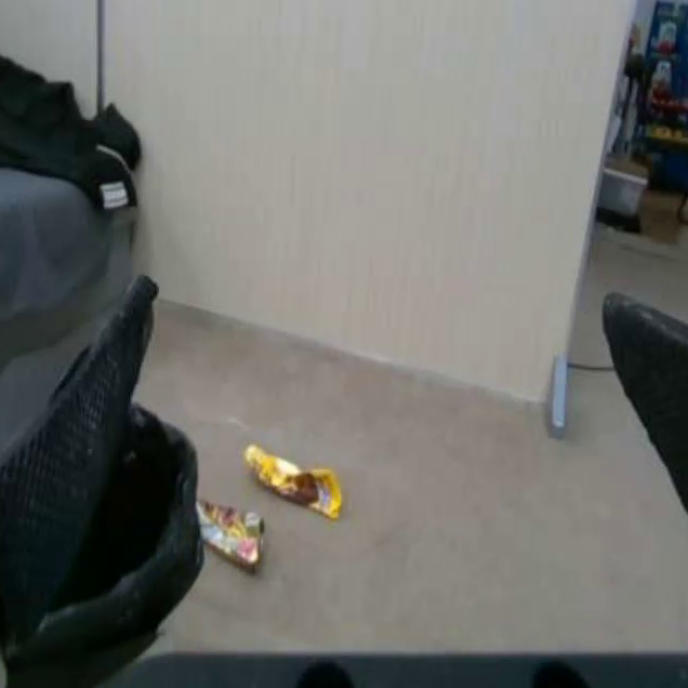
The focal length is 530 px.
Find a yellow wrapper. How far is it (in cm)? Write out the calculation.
Position in the image: (314, 488)
Opposite edges: (244, 456), (342, 499)
Apparent size = sqrt((342 - 244)**2 + (499 - 456)**2) = 107 px
True size ~ 18.3 cm
Depth = focal length * true size / apparent size = 530 * 18.3 / 107 = 90.6 cm
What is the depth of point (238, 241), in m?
1.473
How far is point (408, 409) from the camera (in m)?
1.263
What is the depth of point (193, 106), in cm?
141.4
